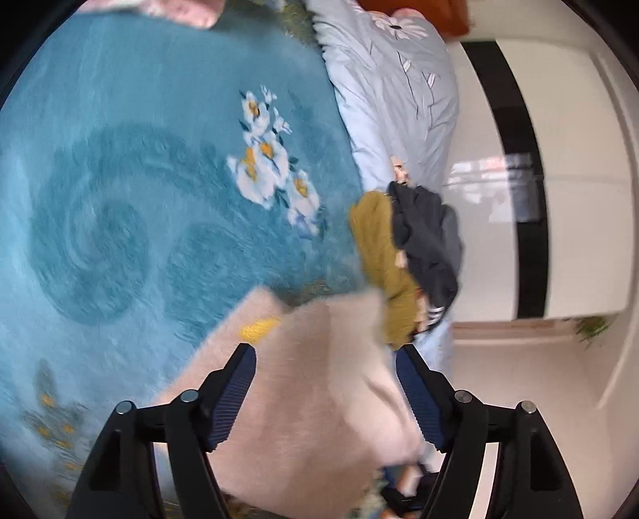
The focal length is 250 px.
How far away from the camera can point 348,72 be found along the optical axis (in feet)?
1.232

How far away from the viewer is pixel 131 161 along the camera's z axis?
5.40 inches

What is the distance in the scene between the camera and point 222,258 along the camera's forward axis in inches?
8.60

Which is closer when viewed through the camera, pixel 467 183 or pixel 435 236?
pixel 435 236

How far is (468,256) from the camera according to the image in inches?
54.97

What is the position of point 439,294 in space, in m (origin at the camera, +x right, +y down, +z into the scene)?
(0.221, 0.026, 0.433)

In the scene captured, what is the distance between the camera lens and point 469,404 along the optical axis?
0.066 metres

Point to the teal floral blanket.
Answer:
(119,179)

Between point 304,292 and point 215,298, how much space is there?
0.131m

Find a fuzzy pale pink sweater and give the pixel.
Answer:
(312,383)

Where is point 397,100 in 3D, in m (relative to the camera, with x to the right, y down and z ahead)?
(0.204, -0.492, 0.516)

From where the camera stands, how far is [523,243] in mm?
1145

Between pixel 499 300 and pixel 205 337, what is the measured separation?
1.774 m

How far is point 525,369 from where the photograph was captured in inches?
51.04

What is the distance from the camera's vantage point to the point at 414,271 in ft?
1.421

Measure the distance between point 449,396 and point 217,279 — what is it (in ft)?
0.671

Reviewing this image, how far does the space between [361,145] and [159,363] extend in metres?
0.490

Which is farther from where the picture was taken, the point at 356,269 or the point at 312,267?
the point at 356,269

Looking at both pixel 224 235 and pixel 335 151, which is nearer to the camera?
pixel 224 235
